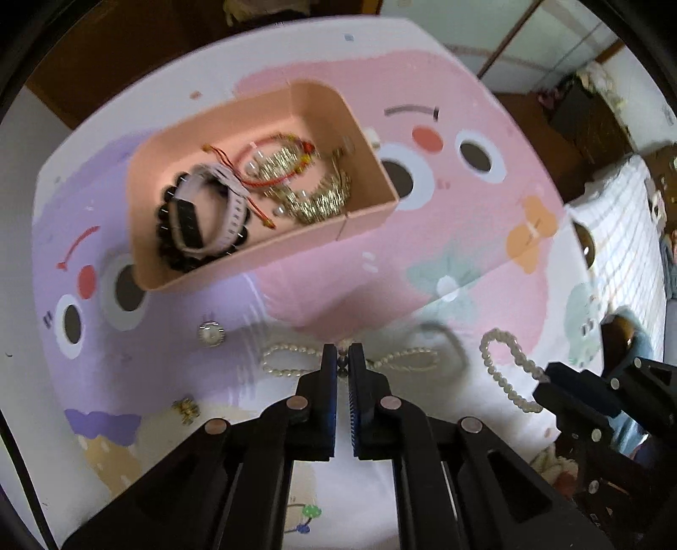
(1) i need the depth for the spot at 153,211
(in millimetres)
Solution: 170 mm
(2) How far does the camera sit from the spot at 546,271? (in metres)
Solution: 0.218 m
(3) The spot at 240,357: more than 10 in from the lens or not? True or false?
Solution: false
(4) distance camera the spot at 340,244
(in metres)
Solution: 0.195 m
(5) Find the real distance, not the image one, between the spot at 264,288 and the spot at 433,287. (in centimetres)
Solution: 13.2 cm
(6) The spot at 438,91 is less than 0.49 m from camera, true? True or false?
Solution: true
